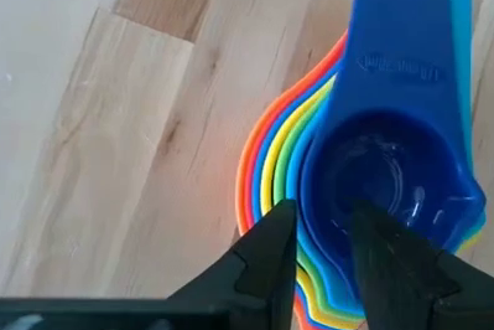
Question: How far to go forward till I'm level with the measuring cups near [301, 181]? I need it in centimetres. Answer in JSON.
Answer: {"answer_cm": 1.1}

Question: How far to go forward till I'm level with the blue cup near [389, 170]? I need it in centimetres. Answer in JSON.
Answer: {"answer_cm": 2.7}

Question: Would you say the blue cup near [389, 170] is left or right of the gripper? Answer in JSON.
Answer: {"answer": "right"}

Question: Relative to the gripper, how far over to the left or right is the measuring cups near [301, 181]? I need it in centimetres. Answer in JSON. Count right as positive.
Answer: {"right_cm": -0.7}

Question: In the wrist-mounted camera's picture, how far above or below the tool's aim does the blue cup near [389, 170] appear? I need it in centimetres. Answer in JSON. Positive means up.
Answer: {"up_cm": 0.3}

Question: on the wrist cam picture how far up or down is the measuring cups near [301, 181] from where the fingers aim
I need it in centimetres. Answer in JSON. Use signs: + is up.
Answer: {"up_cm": 0.6}

